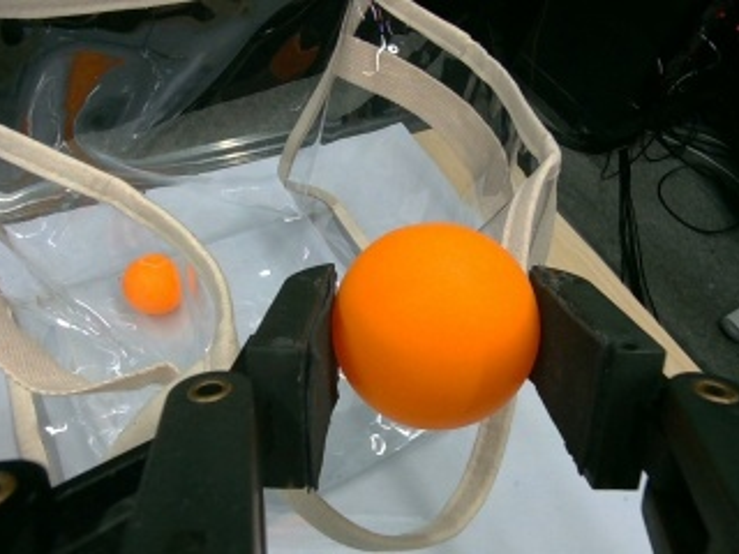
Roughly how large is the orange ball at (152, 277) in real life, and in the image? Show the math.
Actual size ≈ 3.9 cm
Edges: (152, 255), (152, 315)
Size in pixels = 315 - 255 = 60 px
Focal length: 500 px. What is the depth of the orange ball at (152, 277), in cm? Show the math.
Depth = focal length * actual size / size in pixels = 500 * 3.9 / 60 = 32.5 cm
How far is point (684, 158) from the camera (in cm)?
159.0
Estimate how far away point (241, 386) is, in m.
0.068
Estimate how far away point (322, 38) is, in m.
0.303
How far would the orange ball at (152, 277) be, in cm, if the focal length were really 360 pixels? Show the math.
Depth = focal length * actual size / size in pixels = 360 * 3.9 / 60 = 23.4 cm
